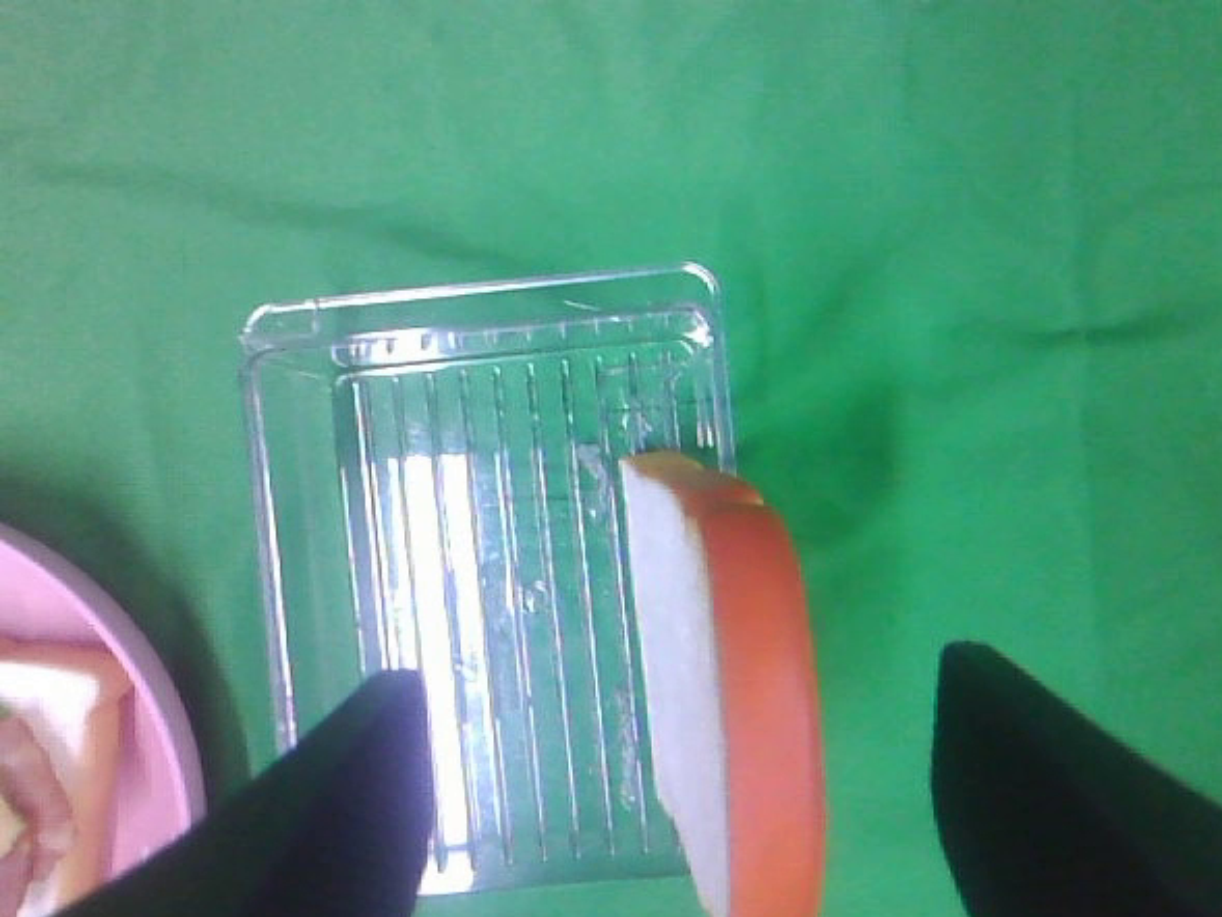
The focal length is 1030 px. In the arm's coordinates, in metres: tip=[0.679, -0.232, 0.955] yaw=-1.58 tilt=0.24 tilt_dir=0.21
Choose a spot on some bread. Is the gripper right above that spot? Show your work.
Bread: at (716, 579)
Spot straight below the gripper: (678, 545)
Error right in the picture ≈ 0.007 m
Error up in the picture ≈ -0.003 m
Picture right, in the arm's axes = (cos(yaw), sin(yaw)) = (cos(-1.58), sin(-1.58)) = (-0.009, -1.000)
Picture up, in the arm's axes = (-sin(yaw), cos(yaw)) = (1.000, -0.009)
Move = error right × picture right + error up × picture up = 0.007 × (-0.009, -1.000) + (-0.003) × (1.000, -0.009) = (-0.003, -0.007) m
New position = tip + move = (0.679, -0.232) + (-0.003, -0.007) = (0.676, -0.239) m
Distance to move = √((-0.003)² + (-0.007)²) = 0.008 m
Lined up (within 0.02 m)? 0.008 < 0.02, so yes
